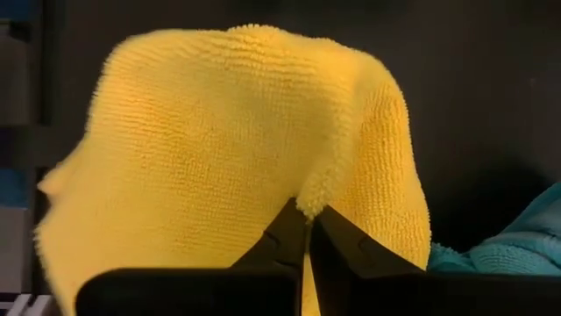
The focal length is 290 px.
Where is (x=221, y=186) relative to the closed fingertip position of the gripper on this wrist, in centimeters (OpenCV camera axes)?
(-3.4, -0.8, 0.3)

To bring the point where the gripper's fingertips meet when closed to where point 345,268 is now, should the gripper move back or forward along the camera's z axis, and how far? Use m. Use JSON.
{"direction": "back", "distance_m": 0.047}

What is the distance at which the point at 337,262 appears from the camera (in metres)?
0.068

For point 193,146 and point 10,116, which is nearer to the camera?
point 193,146

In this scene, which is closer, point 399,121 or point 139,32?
point 399,121

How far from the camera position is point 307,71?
92mm

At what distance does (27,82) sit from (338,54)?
0.184 m

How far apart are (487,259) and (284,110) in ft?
0.383

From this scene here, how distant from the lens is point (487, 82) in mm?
173

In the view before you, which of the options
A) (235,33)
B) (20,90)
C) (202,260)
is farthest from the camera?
(20,90)

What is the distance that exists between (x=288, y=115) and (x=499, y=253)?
0.117 m

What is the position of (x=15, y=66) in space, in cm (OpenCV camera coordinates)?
(-15.6, -5.5, 16.5)

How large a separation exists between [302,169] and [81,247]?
0.103 metres

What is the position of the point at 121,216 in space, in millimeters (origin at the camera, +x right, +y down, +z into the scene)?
(-67, 23, 118)

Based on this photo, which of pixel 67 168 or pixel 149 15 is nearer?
pixel 67 168

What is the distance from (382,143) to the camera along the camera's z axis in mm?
100

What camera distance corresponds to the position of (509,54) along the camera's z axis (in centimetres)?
17.3

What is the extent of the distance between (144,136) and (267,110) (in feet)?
0.164

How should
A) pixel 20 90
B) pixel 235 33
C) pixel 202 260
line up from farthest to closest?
pixel 20 90
pixel 202 260
pixel 235 33

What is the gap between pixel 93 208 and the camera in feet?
0.387

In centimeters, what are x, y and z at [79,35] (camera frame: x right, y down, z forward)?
(-12.0, -7.5, 16.7)

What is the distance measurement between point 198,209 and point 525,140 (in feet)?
0.648

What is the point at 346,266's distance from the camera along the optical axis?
61mm

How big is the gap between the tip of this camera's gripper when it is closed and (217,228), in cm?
3.8

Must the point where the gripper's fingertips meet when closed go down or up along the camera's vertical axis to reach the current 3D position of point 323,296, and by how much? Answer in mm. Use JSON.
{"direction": "down", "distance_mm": 20}

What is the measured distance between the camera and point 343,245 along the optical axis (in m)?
0.068

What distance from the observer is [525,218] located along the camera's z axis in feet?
0.498
